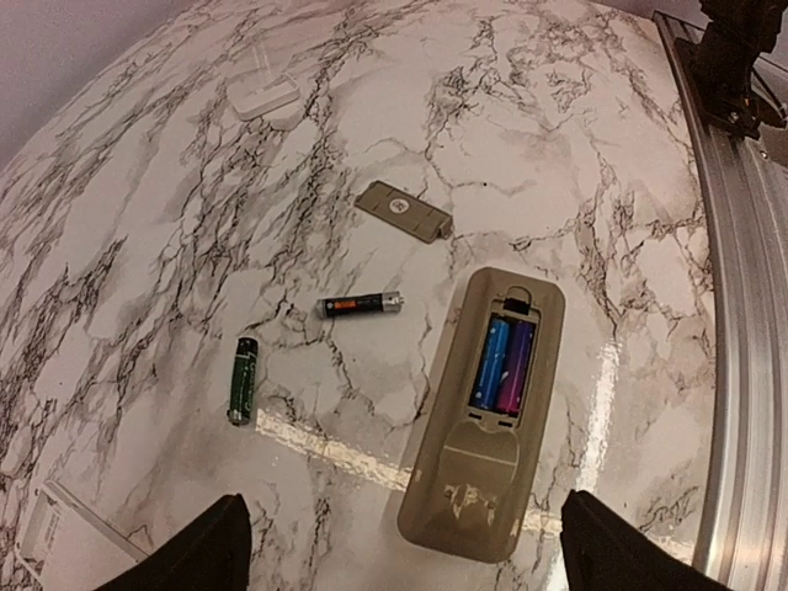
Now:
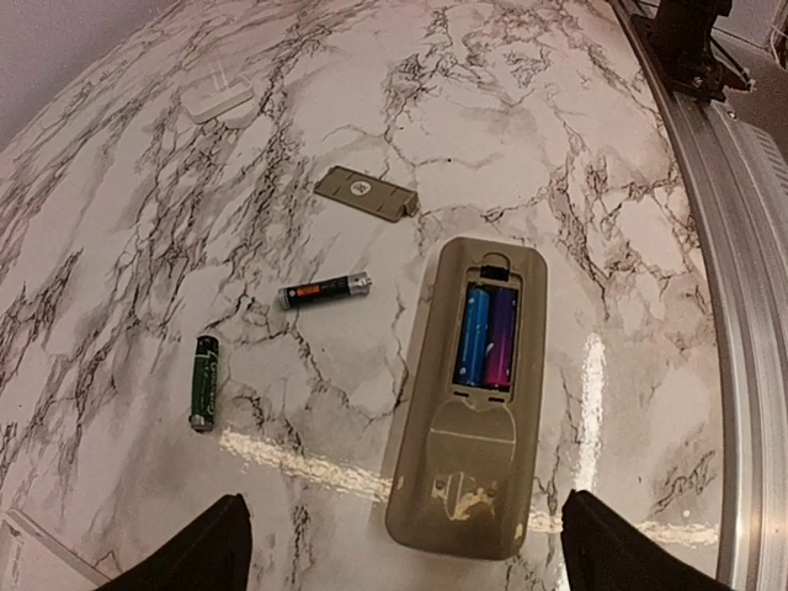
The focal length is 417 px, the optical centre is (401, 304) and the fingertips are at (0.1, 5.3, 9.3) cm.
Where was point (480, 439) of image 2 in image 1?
[487, 459]
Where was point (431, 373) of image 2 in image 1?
[450, 394]
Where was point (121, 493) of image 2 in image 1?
[157, 473]
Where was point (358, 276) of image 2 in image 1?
[392, 295]
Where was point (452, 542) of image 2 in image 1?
[453, 544]
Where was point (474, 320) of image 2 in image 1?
[493, 349]
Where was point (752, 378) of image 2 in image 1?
[744, 422]
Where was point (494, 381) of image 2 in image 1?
[505, 406]
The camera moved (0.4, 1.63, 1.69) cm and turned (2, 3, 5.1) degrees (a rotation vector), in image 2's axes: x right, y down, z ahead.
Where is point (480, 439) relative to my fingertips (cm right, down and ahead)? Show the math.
In image 1: (487, 459)
Lens distortion: too large to triangulate
Depth by eye ~ 13.5 cm
Right of the camera ~ 2.7 cm
Down from the camera ~ 4.6 cm
Offset = (right, down, depth) - fingertips = (2.7, 4.6, 13.5) - (0.1, 5.3, 9.3) = (2.6, -0.7, 4.2) cm
If I closed now, would that point be between the fingertips? no
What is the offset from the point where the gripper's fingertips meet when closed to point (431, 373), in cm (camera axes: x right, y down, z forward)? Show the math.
In image 1: (450, 394)
Lens distortion: small
With the camera's turn undone = (450, 394) rotated by (-2, -3, -5.1) degrees = (437, 405)
Parallax in y = 405 - 373 = 32 px
Pixels from centre = 405 - 304 = 101 px
Depth = (focal length * move down - pixels from centre * move ahead) / parallax = (417 * 1.63 - 101 * 1.69) / 32 = (679.71 - 170.69) / 32 = 509.02 / 32 = 15.9 cm
Right of the camera = (x - centre x) * depth / focal length = (431 - 401) * 15.9 / 417 = 1.1 cm
Down from the camera = (y - centre y) * depth / focal length = (373 - 304) * 15.9 / 417 = 2.6 cm
Offset = (right, down, depth) - fingertips = (1.1, 2.6, 15.9) - (0.1, 5.3, 9.3) = (1.0, -2.7, 6.6) cm
If I closed now, would that point be between the fingertips? no
